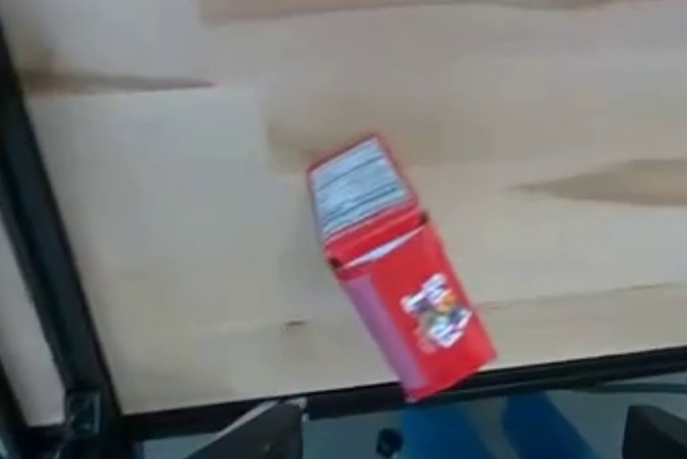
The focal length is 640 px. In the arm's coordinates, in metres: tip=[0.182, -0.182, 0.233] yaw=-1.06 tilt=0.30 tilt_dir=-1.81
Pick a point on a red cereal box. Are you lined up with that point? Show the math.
Red cereal box: pixel (380, 241)
Where the gripper would land: (325, 108)
Gap right in the picture ~ 0.006 m
Gap up in the picture ~ -0.020 m
Picture right, in the arm's axes = (cos(yaw), sin(yaw)) = (cos(-1.06), sin(-1.06)) = (0.489, -0.872)
Picture up, in the arm's axes = (-sin(yaw), cos(yaw)) = (0.872, 0.489)
Move = gap right * picture right + gap up * picture up = 0.006 * (0.489, -0.872) + (-0.020) * (0.872, 0.489) = (-0.015, -0.015) m
Target = tip + move = (0.182, -0.182) + (-0.015, -0.015) = (0.167, -0.197) m
Length of the move = sqrt((-0.015)**2 + (-0.015)**2) = 0.021 m
Lined up (within 0.02 m)? 0.021 >= 0.02, so no
